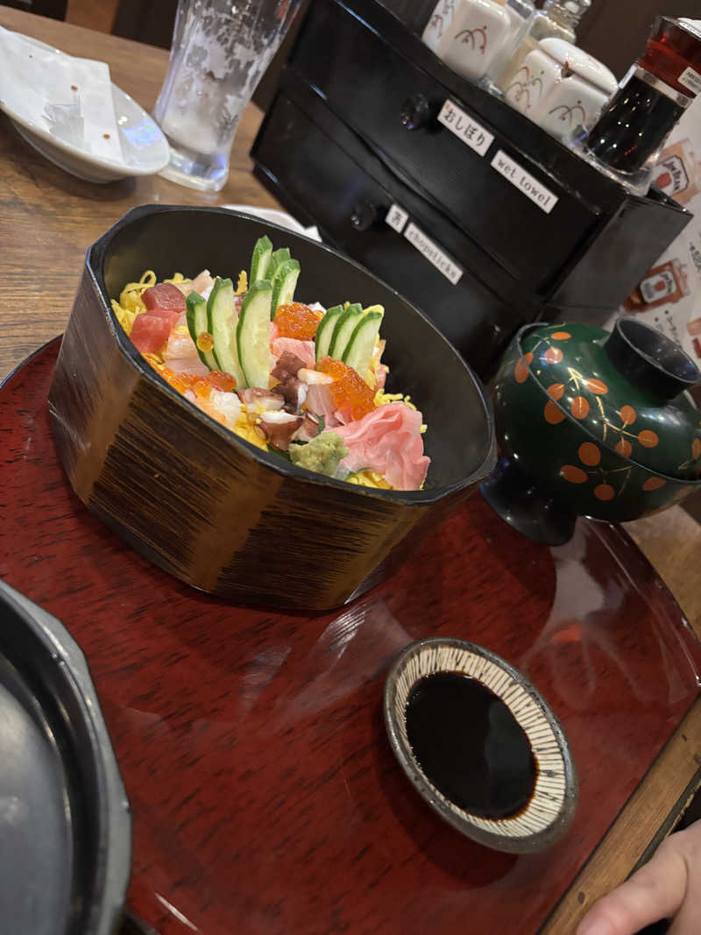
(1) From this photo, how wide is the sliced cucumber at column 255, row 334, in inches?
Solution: Somewhere near 0.6 inches.
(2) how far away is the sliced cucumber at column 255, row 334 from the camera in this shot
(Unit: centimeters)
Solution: That's 44.9 centimeters.
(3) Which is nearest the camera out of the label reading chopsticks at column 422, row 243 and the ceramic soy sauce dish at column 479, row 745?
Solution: That would be the ceramic soy sauce dish.
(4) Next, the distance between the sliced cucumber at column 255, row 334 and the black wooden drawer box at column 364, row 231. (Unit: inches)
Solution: The distance is about 10.4 inches.
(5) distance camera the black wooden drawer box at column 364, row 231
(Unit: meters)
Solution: It's 0.688 meters away.
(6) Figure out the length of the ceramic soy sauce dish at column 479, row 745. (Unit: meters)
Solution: 0.100 meters, roughly.
